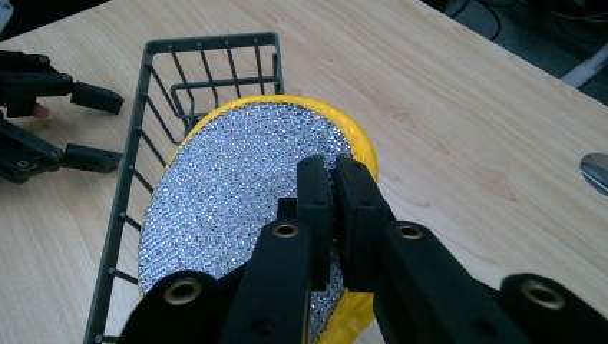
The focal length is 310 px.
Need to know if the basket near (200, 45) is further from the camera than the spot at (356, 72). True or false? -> false
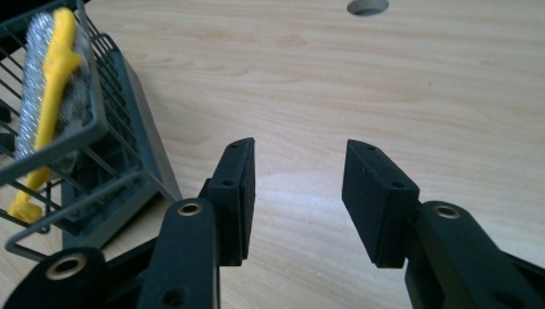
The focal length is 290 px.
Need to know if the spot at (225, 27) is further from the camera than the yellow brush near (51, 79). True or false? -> true
